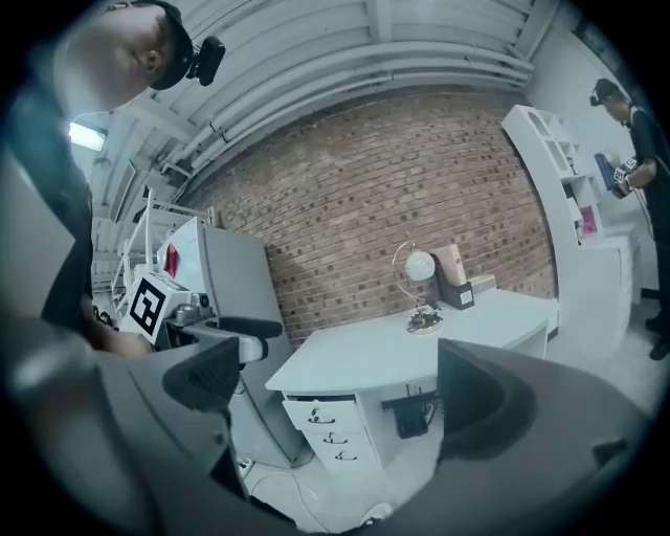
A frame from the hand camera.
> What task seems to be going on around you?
People seem to be handling devices with square markers on them, perhaps to record demonstrations, but the exact task isn't clear.
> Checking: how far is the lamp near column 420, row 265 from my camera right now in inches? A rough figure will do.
24
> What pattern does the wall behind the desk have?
Rows of brown bricks
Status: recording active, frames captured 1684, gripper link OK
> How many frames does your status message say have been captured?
1684 frames
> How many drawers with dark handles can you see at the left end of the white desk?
Three
